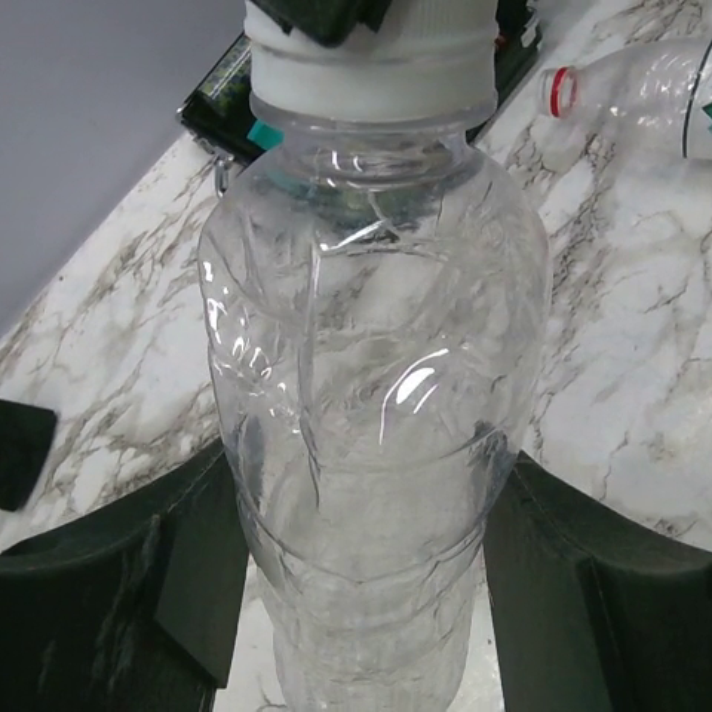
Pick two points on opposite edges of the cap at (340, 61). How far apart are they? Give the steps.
Real span: about 2.8 cm
Edge pixels: (253, 62), (493, 60)
Apparent span = sqrt((493 - 253)^2 + (62 - 60)^2) = 240 px
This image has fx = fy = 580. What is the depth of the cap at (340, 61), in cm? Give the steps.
Depth = focal length * real span / apparent span = 580 * 2.8 / 240 = 6.8 cm
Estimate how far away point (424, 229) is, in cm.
7.3
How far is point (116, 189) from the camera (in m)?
0.619
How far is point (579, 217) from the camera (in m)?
0.380
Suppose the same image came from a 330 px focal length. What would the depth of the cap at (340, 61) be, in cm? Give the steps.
Depth = focal length * real span / apparent span = 330 * 2.8 / 240 = 3.8 cm
